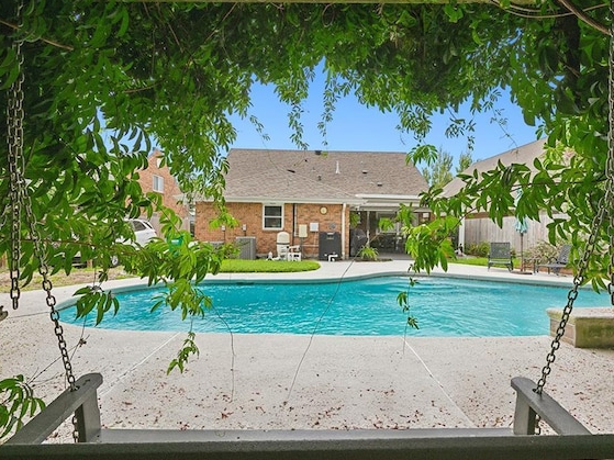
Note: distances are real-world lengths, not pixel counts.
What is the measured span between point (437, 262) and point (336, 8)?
1.07 meters

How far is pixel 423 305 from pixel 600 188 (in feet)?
20.9

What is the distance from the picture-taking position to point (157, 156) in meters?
1.81

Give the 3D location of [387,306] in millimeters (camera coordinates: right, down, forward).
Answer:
(1445, 1385, 7050)

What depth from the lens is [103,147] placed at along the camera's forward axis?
1125mm

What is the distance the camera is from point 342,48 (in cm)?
173

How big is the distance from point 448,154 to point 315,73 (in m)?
1.51

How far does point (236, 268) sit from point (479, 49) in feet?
26.0

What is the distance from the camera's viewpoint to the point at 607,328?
12.6ft

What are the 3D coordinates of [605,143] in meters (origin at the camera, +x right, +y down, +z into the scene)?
(0.86, -0.25, 1.12)

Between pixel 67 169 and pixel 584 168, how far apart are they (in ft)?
5.20

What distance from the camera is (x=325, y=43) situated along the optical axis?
1632 mm

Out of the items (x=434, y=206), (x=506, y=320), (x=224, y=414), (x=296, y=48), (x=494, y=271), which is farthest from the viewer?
(x=494, y=271)

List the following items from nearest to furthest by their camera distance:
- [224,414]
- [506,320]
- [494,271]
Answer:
[224,414] → [506,320] → [494,271]

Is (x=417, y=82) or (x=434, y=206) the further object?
(x=417, y=82)

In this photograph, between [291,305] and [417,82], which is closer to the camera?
[417,82]

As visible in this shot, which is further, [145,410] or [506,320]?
[506,320]

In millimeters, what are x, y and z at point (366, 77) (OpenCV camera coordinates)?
(289, -742, 1900)

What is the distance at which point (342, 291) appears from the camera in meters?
8.41

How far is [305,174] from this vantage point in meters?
13.3

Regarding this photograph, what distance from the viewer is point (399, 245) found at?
11.1m

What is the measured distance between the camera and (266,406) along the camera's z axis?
105 inches

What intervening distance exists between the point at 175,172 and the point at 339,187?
38.2 feet
